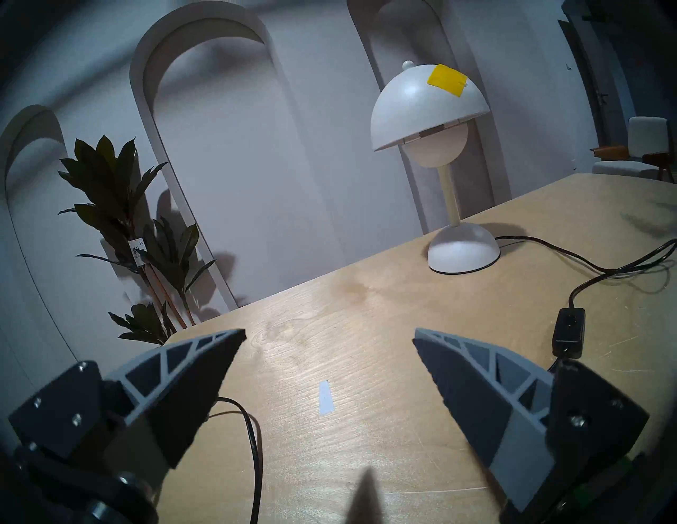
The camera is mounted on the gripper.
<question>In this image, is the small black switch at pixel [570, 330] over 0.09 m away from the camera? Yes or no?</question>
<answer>Yes.</answer>
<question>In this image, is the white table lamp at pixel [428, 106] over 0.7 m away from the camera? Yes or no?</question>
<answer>No.</answer>
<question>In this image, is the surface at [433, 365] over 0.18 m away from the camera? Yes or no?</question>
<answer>No.</answer>
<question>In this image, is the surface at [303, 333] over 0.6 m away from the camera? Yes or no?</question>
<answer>No.</answer>
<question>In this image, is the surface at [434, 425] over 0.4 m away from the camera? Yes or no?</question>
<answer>No.</answer>
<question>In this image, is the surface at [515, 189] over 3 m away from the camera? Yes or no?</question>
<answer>No.</answer>
